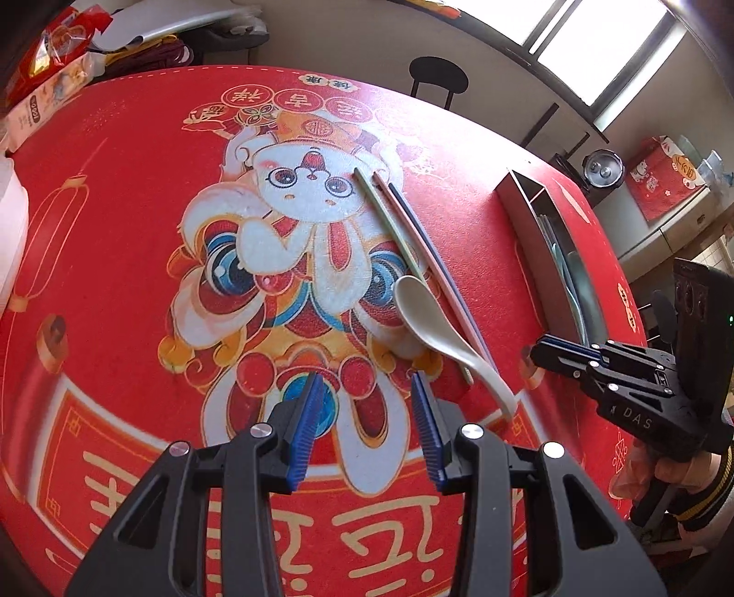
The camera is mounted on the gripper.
Which of these is closer to the viewer: the cream spoon near (436,324) or the steel utensil tray near (542,257)?
(A) the cream spoon (B) the steel utensil tray

(A) the cream spoon

Compared to the surface at (278,132), how much farther from the lens is the black stool near (438,78)?
(A) 95.9 centimetres (B) 65.7 centimetres (C) 45.1 centimetres (D) 139.8 centimetres

(C) 45.1 centimetres

Is the surface at (297,363) at a shallower depth than the blue chopstick near (430,247)?
(A) No (B) Yes

(B) Yes

the depth at the green chopstick near (386,221)?
(A) 195.2 centimetres (B) 24.4 centimetres (C) 97.6 centimetres (D) 48.8 centimetres

(B) 24.4 centimetres

Need to know if the surface at (516,509) is further from the camera than the surface at (588,385).
(A) No (B) Yes

(B) Yes

Measure how far the steel utensil tray near (542,257) and the black stool near (438,78) are from each other.
(A) 141.3 centimetres (B) 50.3 centimetres (C) 84.3 centimetres

(C) 84.3 centimetres

the camera and the surface at (274,440) less than 3 centimetres apart?
(A) No (B) Yes

(A) No

